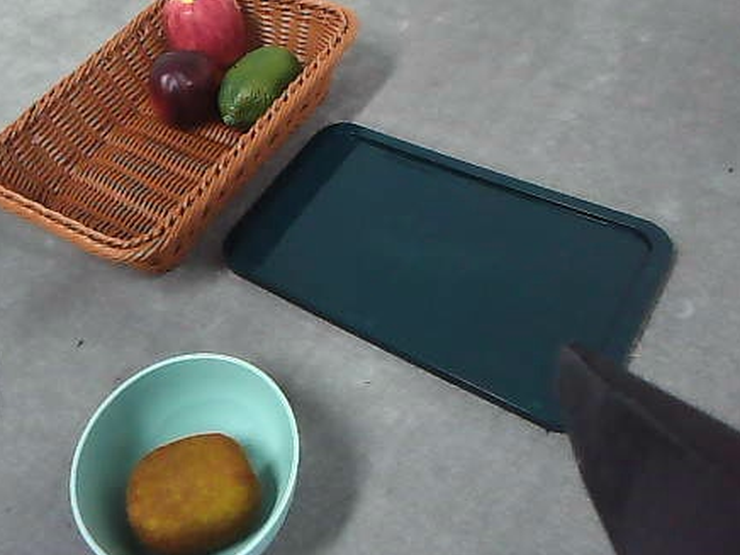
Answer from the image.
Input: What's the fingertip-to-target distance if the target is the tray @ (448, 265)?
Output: 15.8 inches
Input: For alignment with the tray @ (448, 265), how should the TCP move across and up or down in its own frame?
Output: 4.5 inches right, 6.3 inches down
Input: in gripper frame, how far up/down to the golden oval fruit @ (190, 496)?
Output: 8.6 inches down
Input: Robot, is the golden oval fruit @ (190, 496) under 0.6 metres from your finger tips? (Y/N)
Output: Y
